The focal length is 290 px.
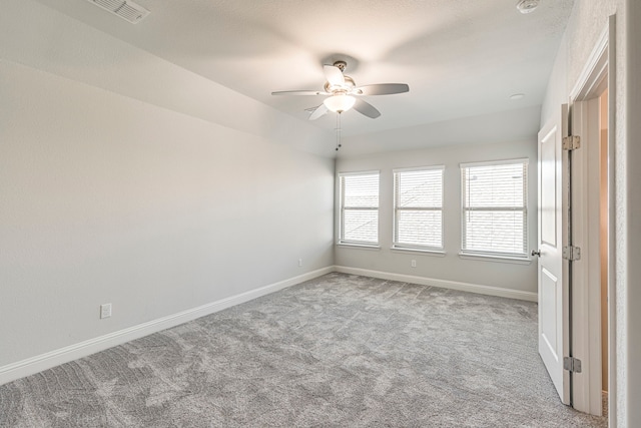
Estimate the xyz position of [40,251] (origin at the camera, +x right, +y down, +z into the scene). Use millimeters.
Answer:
(-2339, 310, 2434)

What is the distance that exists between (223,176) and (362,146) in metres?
2.83

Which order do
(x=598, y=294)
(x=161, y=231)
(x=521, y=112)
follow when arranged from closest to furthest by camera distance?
1. (x=598, y=294)
2. (x=161, y=231)
3. (x=521, y=112)

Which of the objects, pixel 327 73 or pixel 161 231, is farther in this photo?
pixel 161 231

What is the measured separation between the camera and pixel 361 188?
241 inches

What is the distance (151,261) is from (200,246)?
62cm

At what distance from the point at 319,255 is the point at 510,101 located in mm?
3986

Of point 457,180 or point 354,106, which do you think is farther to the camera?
point 457,180

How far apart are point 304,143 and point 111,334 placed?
3815 millimetres

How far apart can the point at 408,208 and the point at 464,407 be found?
3.90 metres

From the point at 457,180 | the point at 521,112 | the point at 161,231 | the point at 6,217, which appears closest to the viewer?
the point at 6,217

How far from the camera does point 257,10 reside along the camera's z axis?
210cm

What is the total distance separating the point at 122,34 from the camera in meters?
2.37

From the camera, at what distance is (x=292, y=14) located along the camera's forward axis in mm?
2135

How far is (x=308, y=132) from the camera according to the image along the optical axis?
496 cm

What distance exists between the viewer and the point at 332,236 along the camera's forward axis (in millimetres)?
6301

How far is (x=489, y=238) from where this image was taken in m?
4.80

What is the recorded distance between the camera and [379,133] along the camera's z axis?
5133 millimetres

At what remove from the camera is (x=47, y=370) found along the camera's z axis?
241cm

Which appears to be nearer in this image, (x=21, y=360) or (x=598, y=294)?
(x=598, y=294)

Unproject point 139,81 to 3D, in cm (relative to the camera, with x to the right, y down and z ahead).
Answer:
(-176, -129, 284)

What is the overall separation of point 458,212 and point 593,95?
3324mm

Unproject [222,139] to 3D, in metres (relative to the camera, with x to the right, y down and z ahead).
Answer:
(-1.32, -1.00, 3.93)
